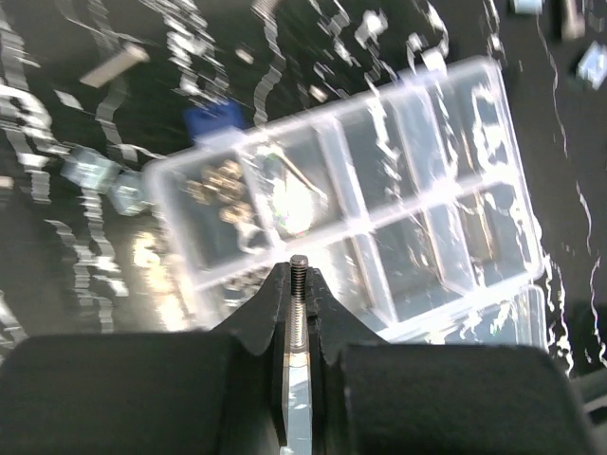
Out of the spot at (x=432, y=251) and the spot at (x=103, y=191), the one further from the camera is the spot at (x=432, y=251).
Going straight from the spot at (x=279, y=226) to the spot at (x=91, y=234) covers 11.1 cm.
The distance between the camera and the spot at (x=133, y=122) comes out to 21.3 cm.
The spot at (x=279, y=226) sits 23.3 cm from the camera.
